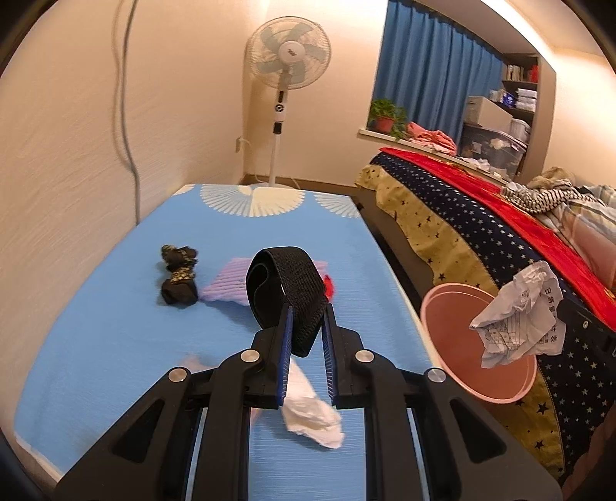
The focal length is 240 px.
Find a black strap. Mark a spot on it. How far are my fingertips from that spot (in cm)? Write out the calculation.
Where the fingertips would meet: at (308, 313), depth ≈ 13.1 cm
Black strap: at (281, 273), depth ≈ 12.1 cm
Forward = object depth - fingertip depth = 12.1 - 13.1 = -1.0 cm
Right of the fingertips ≈ -1.4 cm
Down from the fingertips ≈ -2.4 cm
Distance = √(forward² + right² + down²) = √((-1.0)² + (-1.4)² + (-2.4)²) = 3.0 cm
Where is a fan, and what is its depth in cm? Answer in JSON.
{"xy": [289, 51], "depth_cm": 83.3}
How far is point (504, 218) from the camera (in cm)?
38.2
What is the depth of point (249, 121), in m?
1.320
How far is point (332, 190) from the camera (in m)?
1.622
